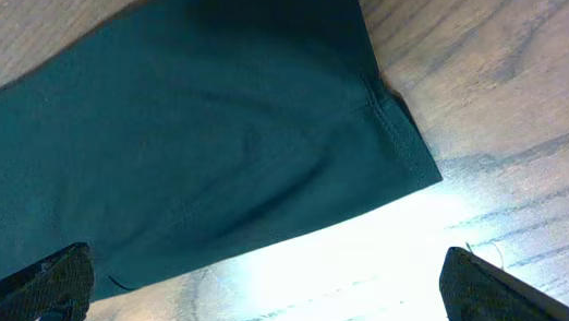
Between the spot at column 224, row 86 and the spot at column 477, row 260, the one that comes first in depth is the spot at column 477, row 260.
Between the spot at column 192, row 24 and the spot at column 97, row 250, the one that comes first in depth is the spot at column 192, row 24.
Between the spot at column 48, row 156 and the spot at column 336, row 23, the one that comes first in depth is the spot at column 336, row 23.
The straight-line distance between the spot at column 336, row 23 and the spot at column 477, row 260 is 11.7 cm.
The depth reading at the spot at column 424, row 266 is 19.0 cm.
